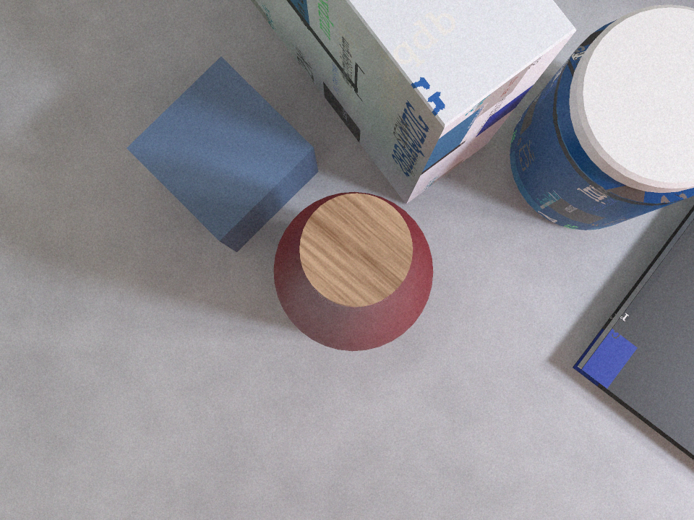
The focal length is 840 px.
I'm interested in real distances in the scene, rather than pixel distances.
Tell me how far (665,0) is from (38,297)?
1.248 ft

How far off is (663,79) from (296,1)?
15.3 cm

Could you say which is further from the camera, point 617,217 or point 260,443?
point 260,443

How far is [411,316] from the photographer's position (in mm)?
305

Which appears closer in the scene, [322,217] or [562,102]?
[322,217]

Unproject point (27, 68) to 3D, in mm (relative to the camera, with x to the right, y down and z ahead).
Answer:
(-176, -105, 461)

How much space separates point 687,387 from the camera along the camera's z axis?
43.0 centimetres

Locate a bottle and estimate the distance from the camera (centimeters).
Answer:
(353, 271), 22.1 centimeters

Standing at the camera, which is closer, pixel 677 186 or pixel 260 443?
pixel 677 186

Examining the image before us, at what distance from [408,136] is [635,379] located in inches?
7.57

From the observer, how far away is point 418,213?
45.5 centimetres

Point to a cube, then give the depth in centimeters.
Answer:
(226, 155), 39.4 centimeters

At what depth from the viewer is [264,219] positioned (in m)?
0.441

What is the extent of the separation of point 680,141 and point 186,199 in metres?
0.217

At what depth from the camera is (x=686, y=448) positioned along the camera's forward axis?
428 millimetres

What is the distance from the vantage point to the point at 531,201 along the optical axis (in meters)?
0.440

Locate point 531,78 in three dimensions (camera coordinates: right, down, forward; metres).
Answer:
(0.070, -0.069, 0.318)

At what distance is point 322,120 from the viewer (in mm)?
459

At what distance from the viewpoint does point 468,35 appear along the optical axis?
0.912 feet
